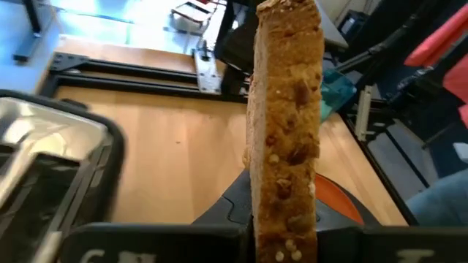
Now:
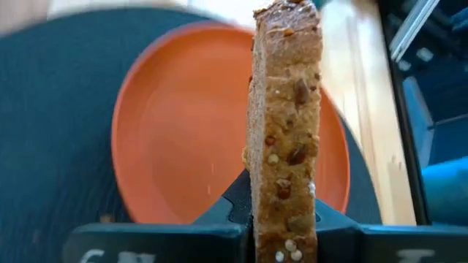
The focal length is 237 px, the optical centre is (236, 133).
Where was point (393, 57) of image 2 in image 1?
[358, 141]
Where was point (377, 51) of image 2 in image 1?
[348, 142]
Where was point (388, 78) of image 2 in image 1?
[361, 155]
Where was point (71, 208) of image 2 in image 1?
out of view
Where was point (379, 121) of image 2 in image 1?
[366, 185]
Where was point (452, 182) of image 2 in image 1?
[427, 205]
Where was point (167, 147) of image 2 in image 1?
hidden
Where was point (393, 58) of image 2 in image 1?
[359, 141]
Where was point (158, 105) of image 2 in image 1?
hidden
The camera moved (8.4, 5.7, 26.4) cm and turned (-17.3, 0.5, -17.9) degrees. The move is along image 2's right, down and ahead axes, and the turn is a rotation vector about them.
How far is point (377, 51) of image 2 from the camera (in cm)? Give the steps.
Match in image 1: (348, 142)
Lens distortion: small
With the camera's turn undone = (348, 142) rotated by (17.3, -0.5, 17.9) degrees = (350, 105)
Disparity in y = 105 - 51 = 54 px
Pixels from centre = 105 - 133 = -28 px
Depth = (focal length · move down - pixels from centre · move ahead) / disparity = (237 · 5.7 - (-28) · 26.4) / 54 = (1350.9 - (-739.2)) / 54 = 2090.1 / 54 = 38.7 cm
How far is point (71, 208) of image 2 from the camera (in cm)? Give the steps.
Match in image 1: out of view, so can't triangulate
Estimated depth ≈ 13.8 cm
